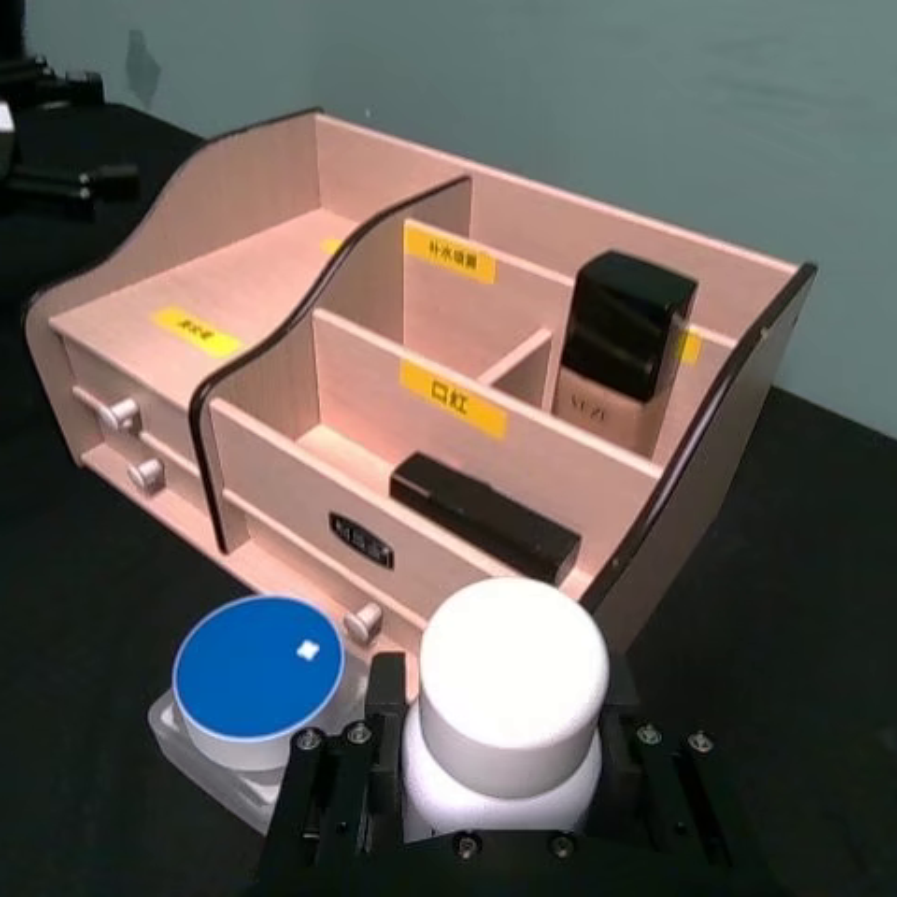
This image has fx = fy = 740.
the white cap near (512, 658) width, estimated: 3.2 centimetres
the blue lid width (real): 5.3 centimetres
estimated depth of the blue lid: 23.4 centimetres
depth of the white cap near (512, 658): 13.2 centimetres
